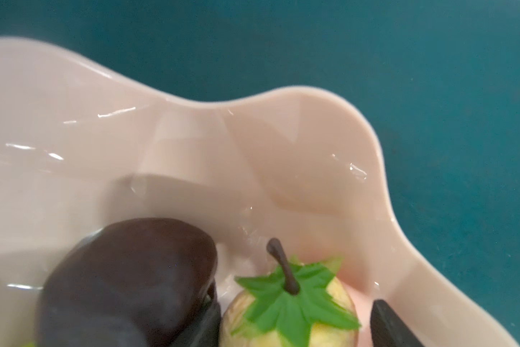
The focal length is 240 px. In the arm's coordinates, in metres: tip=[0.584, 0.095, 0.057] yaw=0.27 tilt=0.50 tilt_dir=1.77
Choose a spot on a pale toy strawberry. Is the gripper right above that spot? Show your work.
Pale toy strawberry: pixel (288, 339)
Spot straight below the gripper: (294, 322)
Gap right in the picture ≈ -0.002 m
Gap up in the picture ≈ 0.008 m (measured parallel to the ground, though from here the point appears below the landing spot)
Picture right, in the arm's axes = (cos(yaw), sin(yaw)) = (cos(0.27), sin(0.27)) = (0.964, 0.267)
Picture up, in the arm's axes = (-sin(yaw), cos(yaw)) = (-0.267, 0.964)
Move = gap right * picture right + gap up * picture up = -0.002 * (0.964, 0.267) + 0.008 * (-0.267, 0.964) = (-0.004, 0.007) m
Goal = tip + move = (0.584, 0.095) + (-0.004, 0.007) = (0.580, 0.102) m
Length of the move = sqrt((-0.004)^2 + 0.007^2) = 0.008 m
Lined up (within 0.02 m)? 0.008 < 0.02, so yes
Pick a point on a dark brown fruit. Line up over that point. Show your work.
Dark brown fruit: pixel (122, 292)
Spot straight below the gripper: (294, 322)
Gap right in the picture ≈ -0.058 m
Gap up in the picture ≈ 0.017 m
Picture right, in the arm's axes = (cos(yaw), sin(yaw)) = (cos(0.27), sin(0.27)) = (0.964, 0.267)
Picture up, in the arm's axes = (-sin(yaw), cos(yaw)) = (-0.267, 0.964)
Move = gap right * picture right + gap up * picture up = -0.058 * (0.964, 0.267) + 0.017 * (-0.267, 0.964) = (-0.060, 0.001) m
Goal = tip + move = (0.584, 0.095) + (-0.060, 0.001) = (0.524, 0.096) m
Length of the move = sqrt((-0.060)^2 + 0.001^2) = 0.060 m
Lined up already (within 0.02 m)? 0.060 >= 0.02, so no
